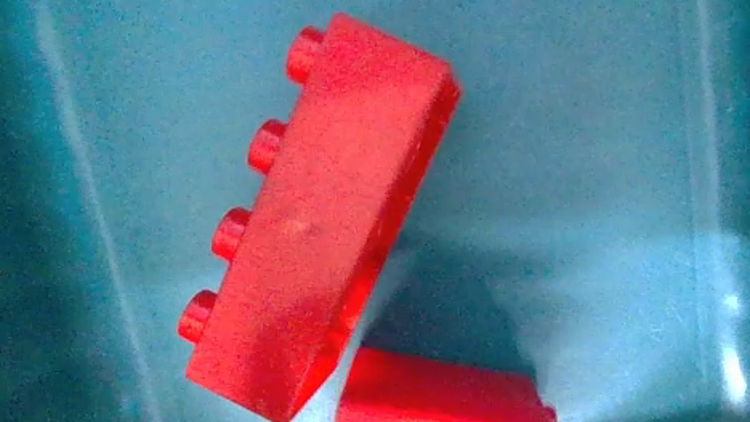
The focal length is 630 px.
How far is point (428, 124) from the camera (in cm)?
9.7
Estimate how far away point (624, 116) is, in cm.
12.8
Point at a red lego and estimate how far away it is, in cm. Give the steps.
Position in the image: (343, 169)
Endpoints: (227, 399), (391, 38)
Size in the image = sqrt((391 - 227)^2 + (399 - 38)^2) = 397 px
True size: about 6.2 cm
Depth = focal length * true size / size in the image = 630 * 6.2 / 397 = 9.8 cm
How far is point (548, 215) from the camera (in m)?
0.132
